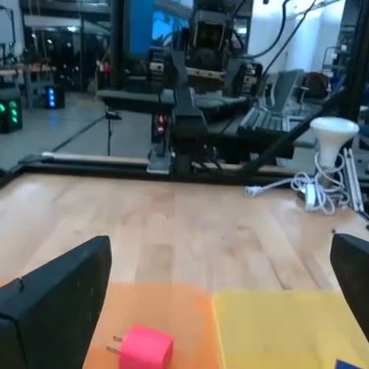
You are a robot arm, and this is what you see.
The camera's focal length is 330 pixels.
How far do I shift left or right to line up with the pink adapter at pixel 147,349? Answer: Left: 4.5 cm
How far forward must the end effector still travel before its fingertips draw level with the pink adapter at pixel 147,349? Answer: About 11.5 cm
